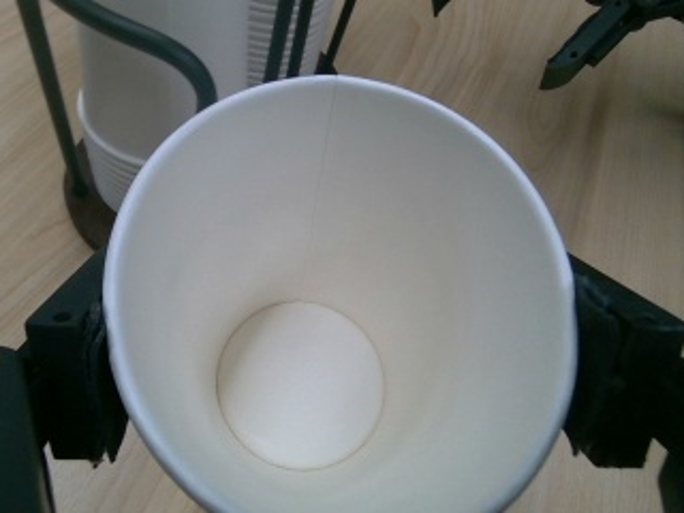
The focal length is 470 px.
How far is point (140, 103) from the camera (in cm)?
16.9
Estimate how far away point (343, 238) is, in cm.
11.1
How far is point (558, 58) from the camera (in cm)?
20.7
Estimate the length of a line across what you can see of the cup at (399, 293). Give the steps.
True size ~ 7.2 cm
Opposite edges: (103, 293), (571, 293)
Size in the image = 571 - 103 = 468 px
